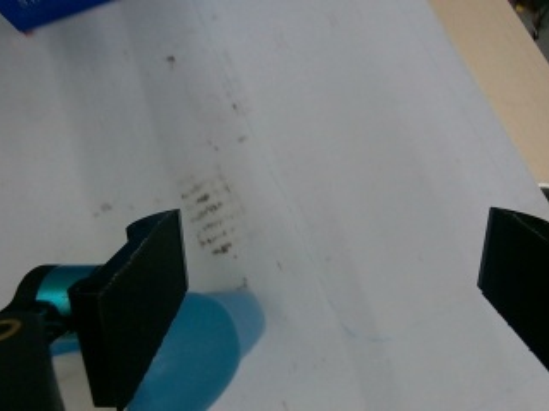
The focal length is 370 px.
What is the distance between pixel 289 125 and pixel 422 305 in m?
0.184

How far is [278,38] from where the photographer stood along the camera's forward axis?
341mm

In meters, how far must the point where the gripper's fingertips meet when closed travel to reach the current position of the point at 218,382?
0.075

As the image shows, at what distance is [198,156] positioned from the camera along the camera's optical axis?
319 millimetres

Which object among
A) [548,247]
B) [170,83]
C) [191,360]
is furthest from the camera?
[170,83]

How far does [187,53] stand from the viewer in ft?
1.118

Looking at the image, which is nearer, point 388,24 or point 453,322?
point 453,322

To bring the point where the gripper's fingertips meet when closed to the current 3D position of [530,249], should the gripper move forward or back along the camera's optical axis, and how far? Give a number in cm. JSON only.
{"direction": "back", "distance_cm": 3.2}

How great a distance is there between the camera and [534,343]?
0.080m

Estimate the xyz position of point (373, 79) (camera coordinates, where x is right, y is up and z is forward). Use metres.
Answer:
(0.089, 0.113, 0.330)

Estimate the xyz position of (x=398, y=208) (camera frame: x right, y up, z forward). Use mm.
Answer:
(103, -2, 303)

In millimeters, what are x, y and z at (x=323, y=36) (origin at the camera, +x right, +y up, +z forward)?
(46, 156, 341)

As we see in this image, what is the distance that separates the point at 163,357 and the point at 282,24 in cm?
31.0

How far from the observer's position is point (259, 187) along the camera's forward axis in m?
0.311

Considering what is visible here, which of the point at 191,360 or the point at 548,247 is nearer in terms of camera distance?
the point at 548,247

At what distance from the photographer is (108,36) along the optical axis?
0.347 meters

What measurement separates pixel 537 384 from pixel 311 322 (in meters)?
0.177

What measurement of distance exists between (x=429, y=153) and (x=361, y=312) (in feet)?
0.480

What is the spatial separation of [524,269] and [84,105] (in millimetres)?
351

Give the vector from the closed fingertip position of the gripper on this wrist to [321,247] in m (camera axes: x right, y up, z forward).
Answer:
(0.024, -0.025, 0.186)

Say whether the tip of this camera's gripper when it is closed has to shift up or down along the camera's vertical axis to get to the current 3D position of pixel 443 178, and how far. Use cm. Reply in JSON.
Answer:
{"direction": "up", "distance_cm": 3.1}

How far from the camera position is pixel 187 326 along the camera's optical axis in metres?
0.140

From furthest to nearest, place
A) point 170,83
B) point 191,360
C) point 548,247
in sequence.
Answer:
1. point 170,83
2. point 191,360
3. point 548,247

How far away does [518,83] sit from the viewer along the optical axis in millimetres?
342

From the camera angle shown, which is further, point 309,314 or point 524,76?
point 524,76

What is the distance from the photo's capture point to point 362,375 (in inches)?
10.87

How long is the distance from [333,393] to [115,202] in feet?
0.750
